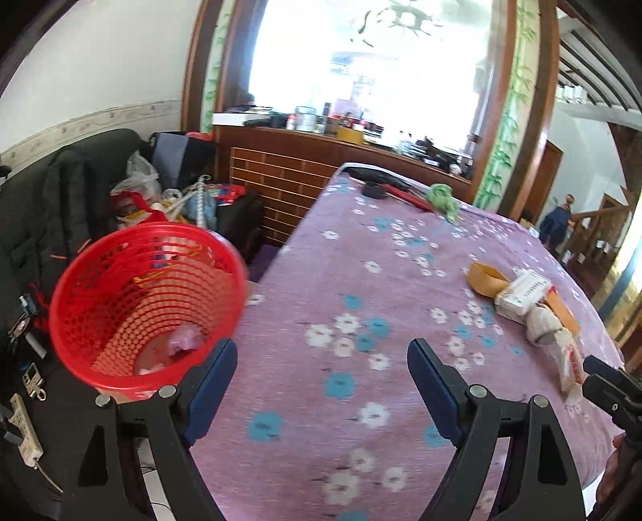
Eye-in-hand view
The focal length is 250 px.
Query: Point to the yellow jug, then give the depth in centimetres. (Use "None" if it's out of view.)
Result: None
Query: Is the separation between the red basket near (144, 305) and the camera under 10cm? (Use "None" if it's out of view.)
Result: No
